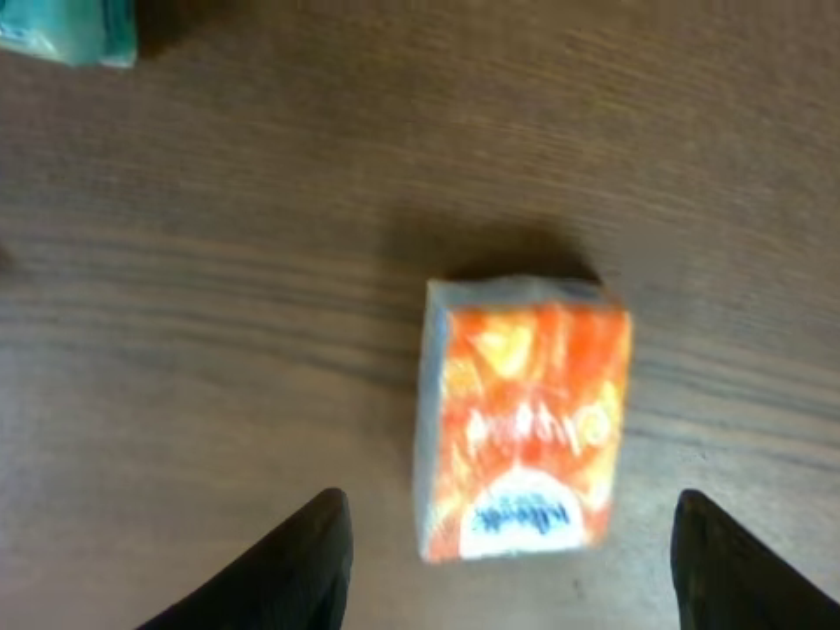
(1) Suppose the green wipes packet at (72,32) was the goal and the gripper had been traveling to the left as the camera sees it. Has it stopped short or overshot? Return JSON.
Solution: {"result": "stopped short"}
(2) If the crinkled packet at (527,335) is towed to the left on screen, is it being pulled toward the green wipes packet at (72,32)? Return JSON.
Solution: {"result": "yes"}
